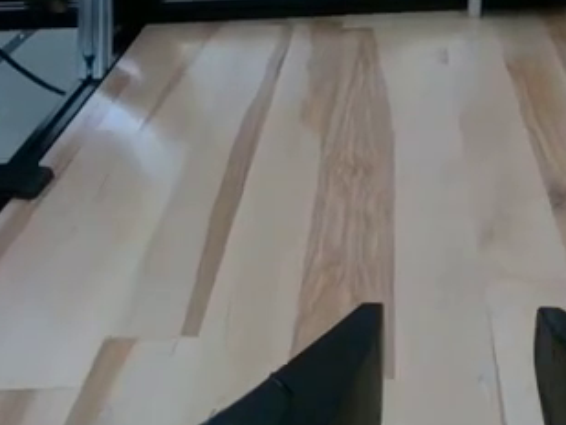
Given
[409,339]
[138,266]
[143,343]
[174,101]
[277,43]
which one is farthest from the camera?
[277,43]

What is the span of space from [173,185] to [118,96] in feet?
0.46

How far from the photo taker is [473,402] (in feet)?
0.75

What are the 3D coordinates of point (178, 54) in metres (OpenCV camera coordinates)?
(-0.085, -0.135, 0.539)

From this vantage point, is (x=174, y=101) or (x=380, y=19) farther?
(x=380, y=19)

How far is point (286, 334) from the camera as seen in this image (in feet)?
0.90

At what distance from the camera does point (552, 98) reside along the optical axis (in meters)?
0.40

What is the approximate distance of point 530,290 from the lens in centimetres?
26.8

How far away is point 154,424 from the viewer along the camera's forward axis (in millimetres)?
252

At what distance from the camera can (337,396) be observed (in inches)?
2.76

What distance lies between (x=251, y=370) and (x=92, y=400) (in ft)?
0.22

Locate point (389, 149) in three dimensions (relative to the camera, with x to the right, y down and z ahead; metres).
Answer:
(0.068, -0.041, 0.378)

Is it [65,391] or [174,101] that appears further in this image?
[174,101]

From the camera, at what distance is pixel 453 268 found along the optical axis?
0.29 meters

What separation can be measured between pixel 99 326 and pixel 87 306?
1.8cm

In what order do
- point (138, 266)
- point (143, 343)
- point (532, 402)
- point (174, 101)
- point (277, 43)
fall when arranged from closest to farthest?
point (532, 402), point (143, 343), point (138, 266), point (174, 101), point (277, 43)

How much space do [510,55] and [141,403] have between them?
36.9 centimetres

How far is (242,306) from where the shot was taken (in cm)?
29.3

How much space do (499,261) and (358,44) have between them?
28.1cm

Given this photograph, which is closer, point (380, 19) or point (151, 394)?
point (151, 394)

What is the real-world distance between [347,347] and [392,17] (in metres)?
0.51

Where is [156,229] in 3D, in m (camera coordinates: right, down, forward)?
(-0.068, 0.010, 0.351)

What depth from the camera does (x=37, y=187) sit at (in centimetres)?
39.3
